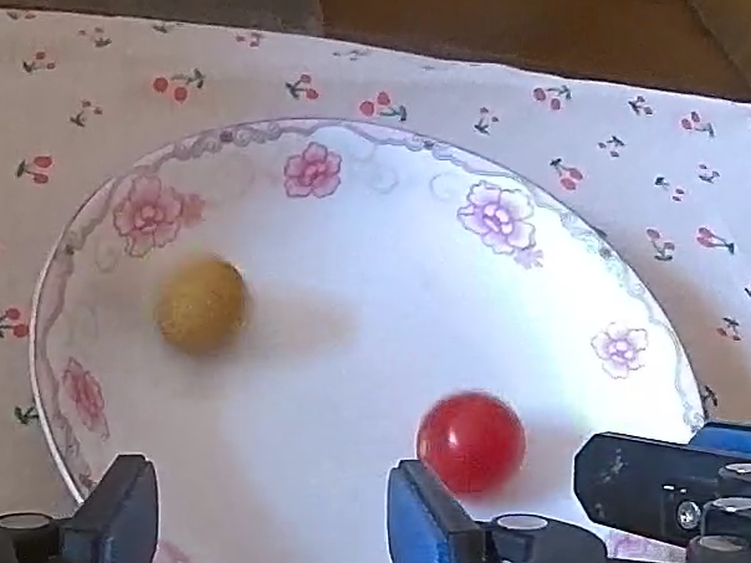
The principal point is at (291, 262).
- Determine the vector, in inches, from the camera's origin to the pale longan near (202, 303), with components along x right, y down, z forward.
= (-0.8, 0.3, 10.0)
